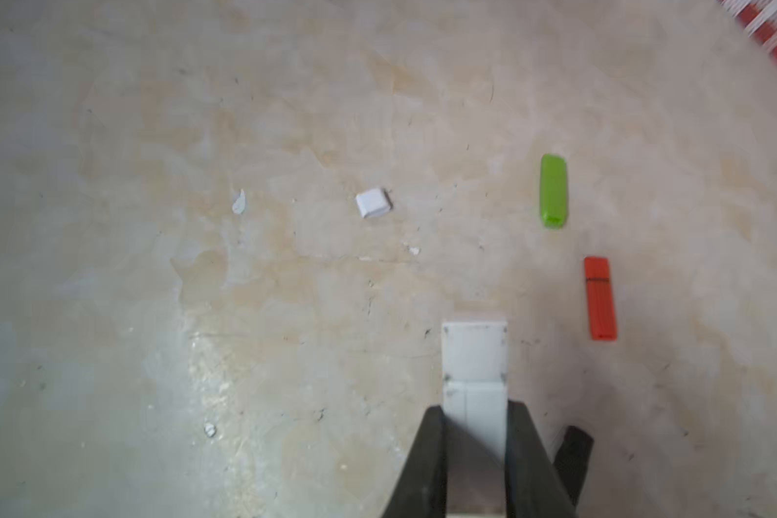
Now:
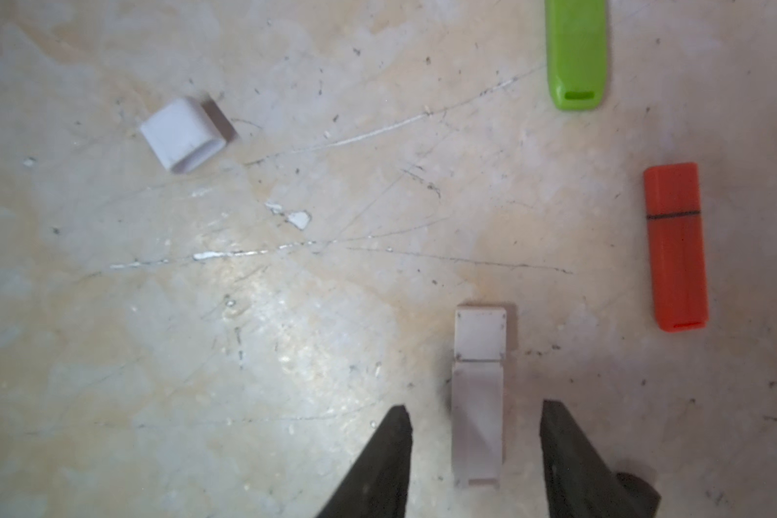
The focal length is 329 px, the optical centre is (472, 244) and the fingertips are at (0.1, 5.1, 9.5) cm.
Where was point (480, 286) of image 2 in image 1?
[500, 300]
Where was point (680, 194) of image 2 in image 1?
[601, 270]
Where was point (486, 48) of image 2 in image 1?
[513, 194]
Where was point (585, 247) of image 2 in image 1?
[554, 290]
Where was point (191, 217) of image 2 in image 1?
[363, 239]
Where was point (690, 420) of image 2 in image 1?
[610, 398]
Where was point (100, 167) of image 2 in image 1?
[325, 209]
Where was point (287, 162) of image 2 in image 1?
[414, 224]
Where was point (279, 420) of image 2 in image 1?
[381, 354]
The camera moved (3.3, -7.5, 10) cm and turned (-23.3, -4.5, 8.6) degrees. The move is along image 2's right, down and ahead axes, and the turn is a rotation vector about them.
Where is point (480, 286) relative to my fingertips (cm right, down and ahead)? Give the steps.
Same point in image 1: (500, 300)
Lens distortion: small
Without the rotation = (500, 300) rotated by (23.3, 4.5, -8.6) degrees = (525, 157)
Disparity in y = 157 - 286 = -129 px
Pixels from centre = 157 - 244 = -87 px
Depth = (focal length × move down - pixels from centre × move ahead) / disparity = (329 × (-7.5) - (-87) × 10) / (-129) = (-2467.5 - (-870)) / (-129) = -1597.5 / (-129) = 12.4 cm
Right of the camera = (x - centre x) × depth / focal length = (480 - 472) × 12.4 / 329 = 0.3 cm
Down from the camera = (y - centre y) × depth / focal length = (286 - 244) × 12.4 / 329 = 1.6 cm
Offset = (right, down, depth) - fingertips = (0.3, 1.6, 12.4) - (0.1, 5.1, 9.5) = (0.2, -3.5, 2.9) cm
Is that point where the fingertips would close? no
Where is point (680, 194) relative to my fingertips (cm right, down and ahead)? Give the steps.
Same point in image 1: (601, 270)
Lens distortion: small, but non-square pixels can throw off triangulation
Depth ≈ 11.7 cm
Right of the camera = (x - centre x) × depth / focal length = (680 - 472) × 11.7 / 329 = 7.4 cm
Down from the camera = (y - centre y) × depth / focal length = (194 - 244) × 11.7 / 329 = -1.8 cm
Offset = (right, down, depth) - fingertips = (7.4, -1.8, 11.7) - (0.1, 5.1, 9.5) = (7.3, -6.9, 2.2) cm
Is that point where the fingertips would close? no
